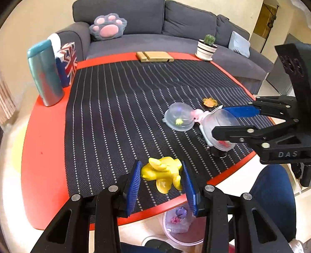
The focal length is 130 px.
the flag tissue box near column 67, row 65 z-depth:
25.8 centimeters.
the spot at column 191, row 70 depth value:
41.7 centimeters.
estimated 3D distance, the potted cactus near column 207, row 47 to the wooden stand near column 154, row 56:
25.6 centimeters.
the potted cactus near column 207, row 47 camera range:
46.2 centimeters.
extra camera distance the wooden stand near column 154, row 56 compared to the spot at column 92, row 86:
12.7 centimeters.
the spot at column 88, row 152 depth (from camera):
18.4 centimeters.
